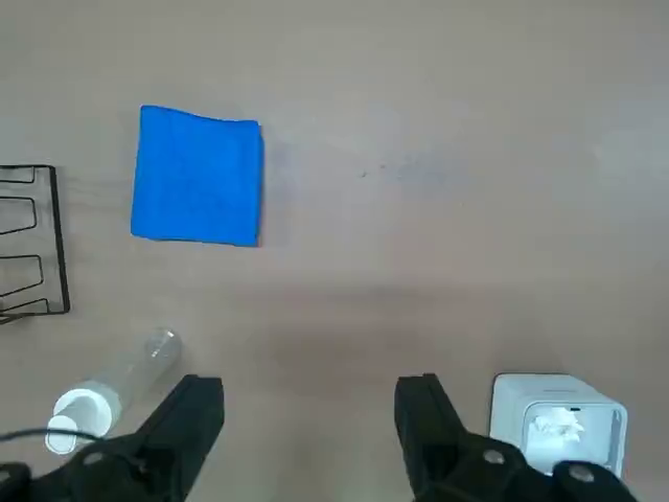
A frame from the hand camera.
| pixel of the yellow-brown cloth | yellow-brown cloth not visible |
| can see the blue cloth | yep |
